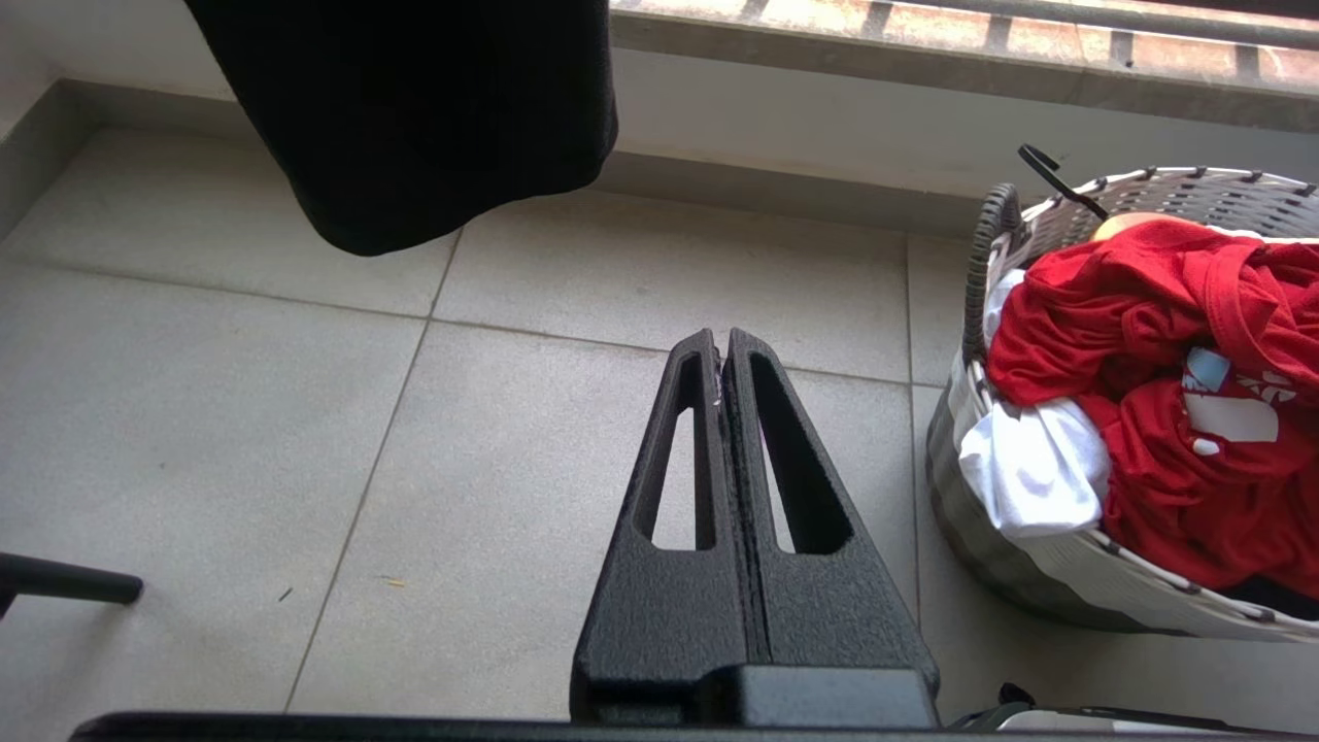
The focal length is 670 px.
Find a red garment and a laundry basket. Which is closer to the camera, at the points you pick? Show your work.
Red garment: pixel (1170, 290), depth ≈ 37.4 cm
Laundry basket: pixel (1069, 575), depth ≈ 47.2 cm
Comparison: 37.4 < 47.2
Closer to the camera: red garment
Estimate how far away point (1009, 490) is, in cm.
39.8
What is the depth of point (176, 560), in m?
0.702
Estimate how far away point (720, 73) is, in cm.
74.8
